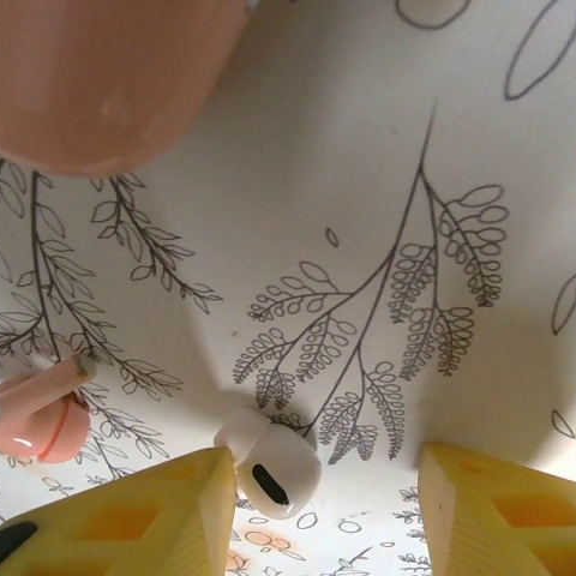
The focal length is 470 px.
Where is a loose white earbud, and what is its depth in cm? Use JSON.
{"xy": [270, 467], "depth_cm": 8.7}
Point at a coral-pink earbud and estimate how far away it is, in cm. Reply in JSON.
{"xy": [31, 414], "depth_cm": 9.2}
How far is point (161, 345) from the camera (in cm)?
8.6
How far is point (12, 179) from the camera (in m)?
0.068
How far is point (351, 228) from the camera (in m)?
0.062
